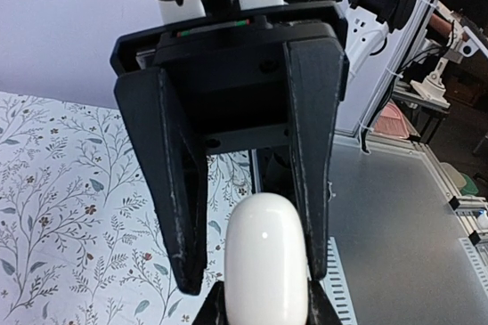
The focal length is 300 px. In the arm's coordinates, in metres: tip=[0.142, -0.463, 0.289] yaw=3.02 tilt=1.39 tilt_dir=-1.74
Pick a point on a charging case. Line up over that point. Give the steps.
Charging case: pixel (266, 278)
Going straight down, the gripper lands at: (266, 293)
Error right in the image ~ -0.008 m
Error up in the image ~ -0.009 m (measured in the arm's xy plane; from this camera angle, the point appears above the landing spot)
Image right, in the arm's axes = (cos(yaw), sin(yaw)) = (cos(3.02), sin(3.02)) = (-0.993, 0.121)
Image up, in the arm's axes = (-sin(yaw), cos(yaw)) = (-0.121, -0.993)
Move = error right * image right + error up * image up = -0.008 * (-0.993, 0.121) + (-0.009) * (-0.121, -0.993) = (0.009, 0.008) m
New position = tip + move = (0.142, -0.463) + (0.009, 0.008) = (0.151, -0.455) m
Length of the move = sqrt(0.009**2 + 0.008**2) = 0.012 m
Already lined up (within 0.02 m)? 0.012 < 0.02, so yes
